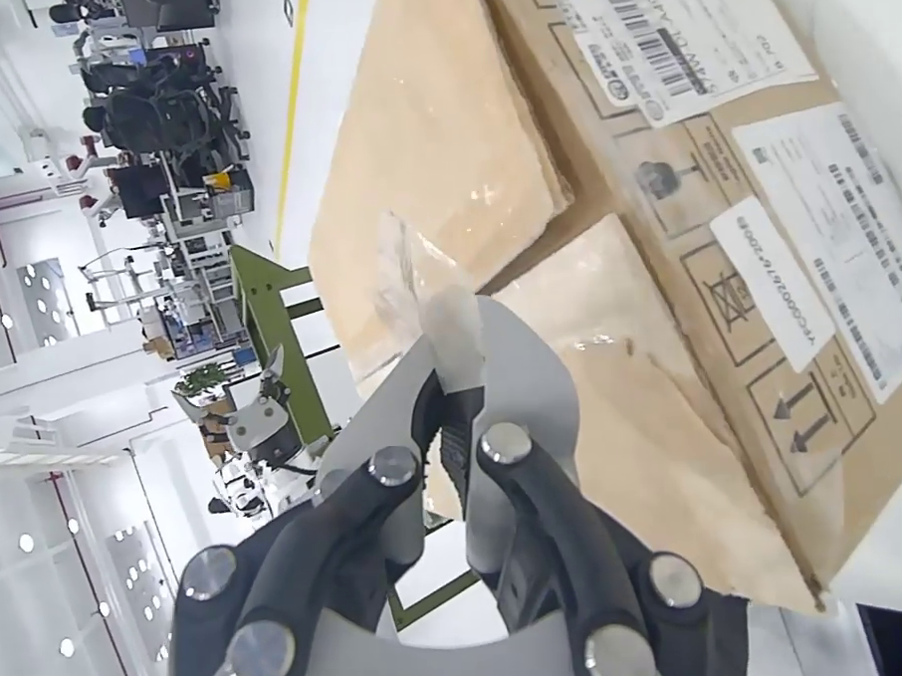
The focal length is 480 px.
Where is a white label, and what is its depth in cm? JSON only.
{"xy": [787, 301], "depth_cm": 14.4}
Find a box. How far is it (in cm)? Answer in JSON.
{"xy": [698, 121], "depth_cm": 15.0}
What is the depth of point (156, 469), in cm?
598.3
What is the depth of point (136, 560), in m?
6.01
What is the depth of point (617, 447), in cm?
16.2
